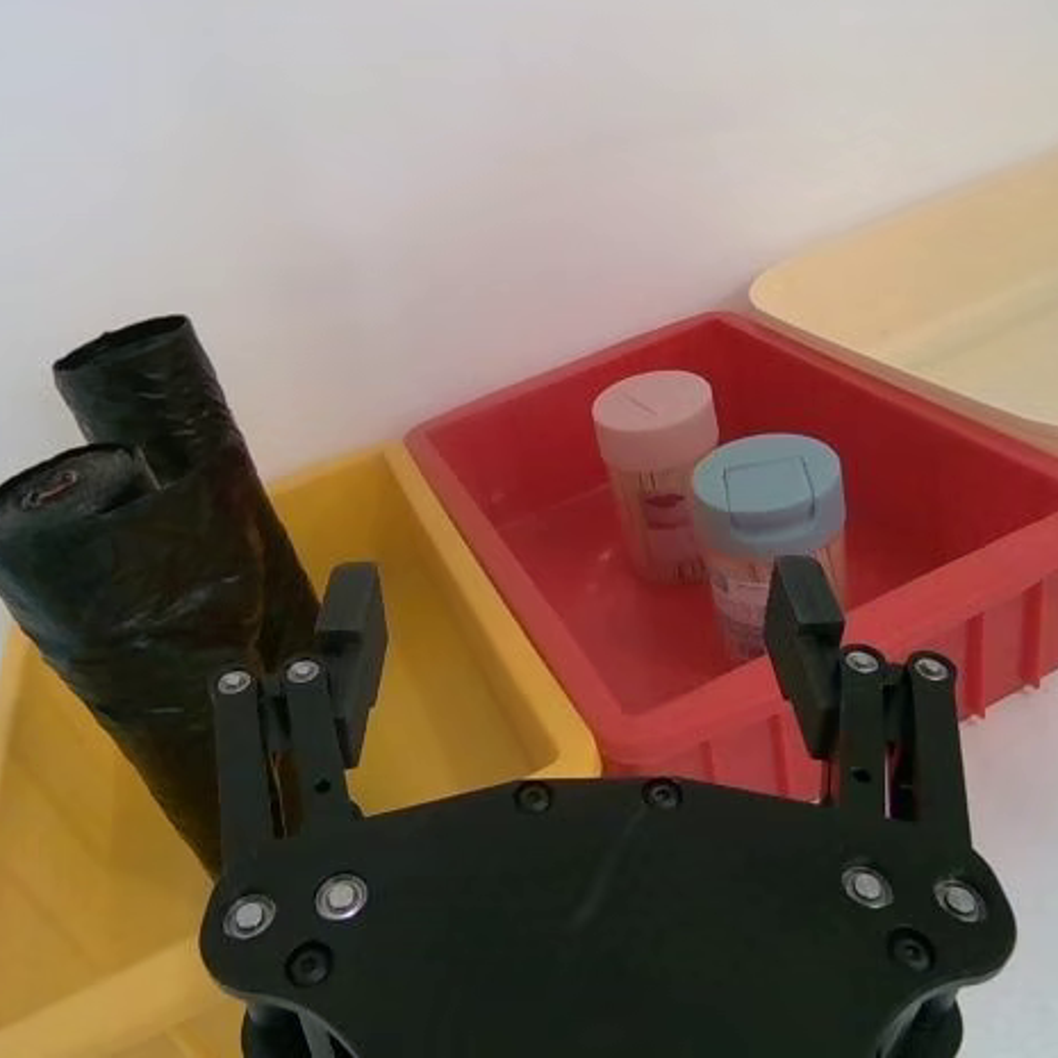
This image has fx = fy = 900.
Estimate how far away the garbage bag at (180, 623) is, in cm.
23.3
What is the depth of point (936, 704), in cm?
14.4
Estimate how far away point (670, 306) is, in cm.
47.8
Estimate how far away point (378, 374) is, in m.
0.420
